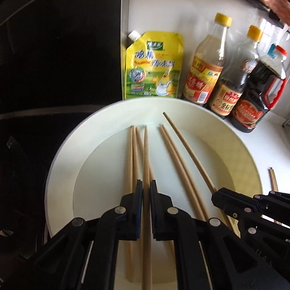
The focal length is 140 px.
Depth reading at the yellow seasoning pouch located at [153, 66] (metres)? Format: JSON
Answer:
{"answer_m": 0.268}
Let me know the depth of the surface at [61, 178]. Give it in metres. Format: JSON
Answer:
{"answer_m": 0.148}
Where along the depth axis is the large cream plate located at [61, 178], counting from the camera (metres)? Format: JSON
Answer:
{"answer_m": 0.147}
